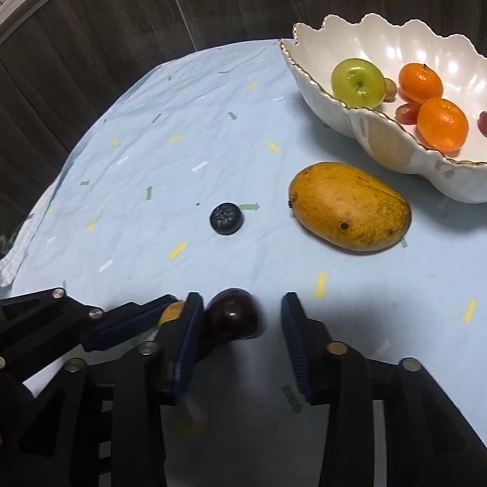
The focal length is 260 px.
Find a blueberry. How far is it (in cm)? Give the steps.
Location: (226, 218)
Endpoints: (214, 231), (239, 207)
Span in the image = sqrt((239 - 214)^2 + (231 - 207)^2) = 35 px
True span: about 2.2 cm
Depth = focal length * true span / span in the image = 260 * 2.2 / 35 = 16.3 cm
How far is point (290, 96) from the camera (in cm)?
23.5
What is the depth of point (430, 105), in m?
0.137
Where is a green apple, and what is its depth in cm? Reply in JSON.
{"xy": [358, 82], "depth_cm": 16.2}
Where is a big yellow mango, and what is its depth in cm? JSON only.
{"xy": [350, 206], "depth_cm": 12.3}
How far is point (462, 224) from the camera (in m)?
0.125
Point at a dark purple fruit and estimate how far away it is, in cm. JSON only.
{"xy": [233, 314], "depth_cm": 11.8}
